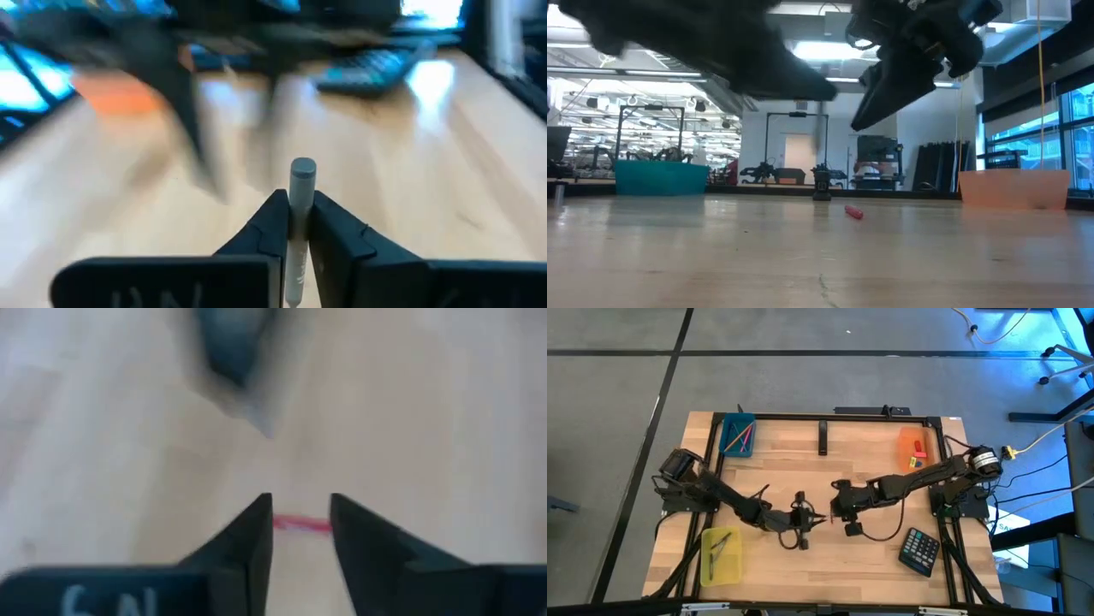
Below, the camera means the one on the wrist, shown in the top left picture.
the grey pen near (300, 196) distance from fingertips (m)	0.023
